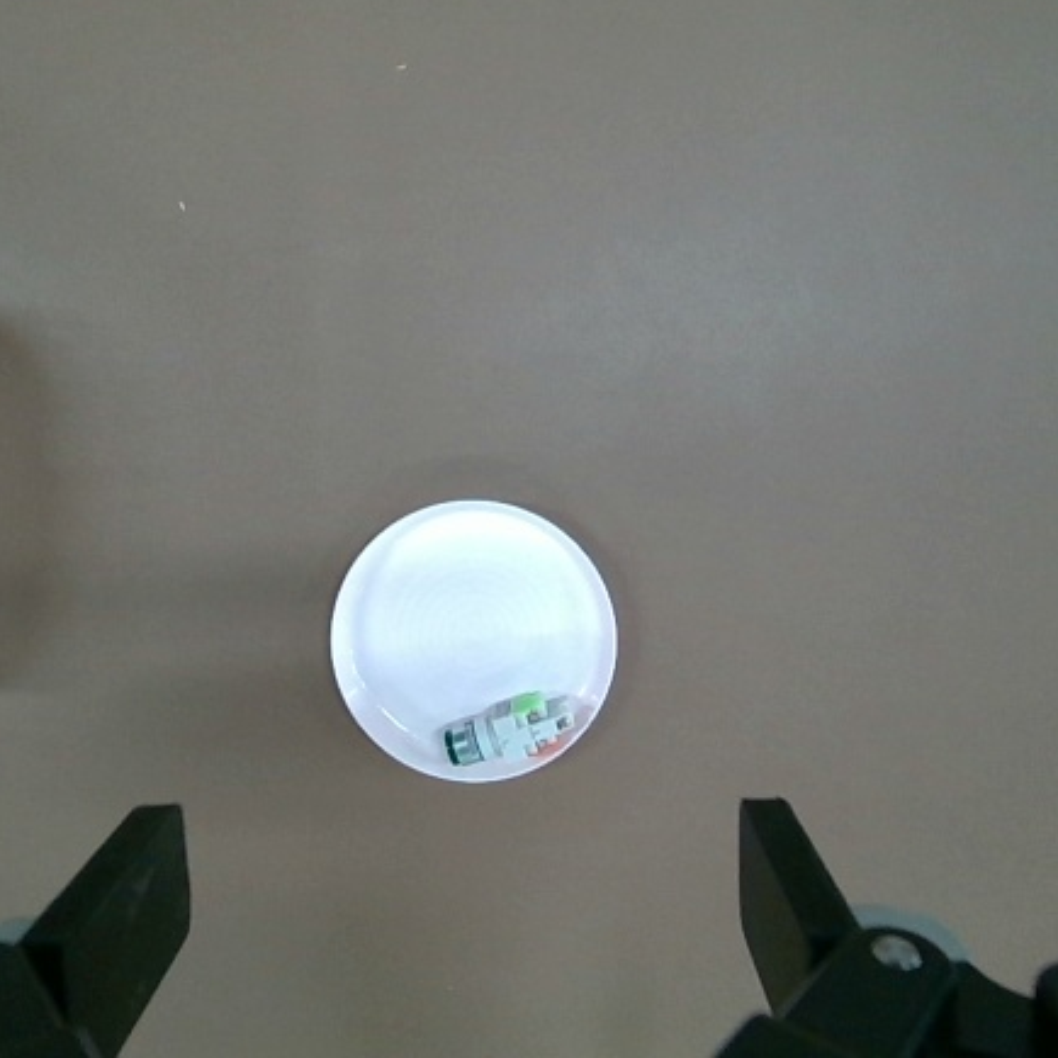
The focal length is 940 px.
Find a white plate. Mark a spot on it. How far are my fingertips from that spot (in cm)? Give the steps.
Where the fingertips would meet: pixel (463, 820), depth ≈ 16.4 cm
White plate: pixel (475, 606), depth ≈ 62.1 cm
Ahead = object depth − fingertip depth = 62.1 − 16.4 = 45.7 cm
Right of the fingertips ≈ -2.2 cm
Down from the fingertips ≈ 2.5 cm
Total distance = √(ahead² + right² + down²) = √(45.7² + (-2.2)² + 2.5²) = 45.8 cm
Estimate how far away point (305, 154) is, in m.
0.604
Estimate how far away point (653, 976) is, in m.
0.637
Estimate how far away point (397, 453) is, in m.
0.616
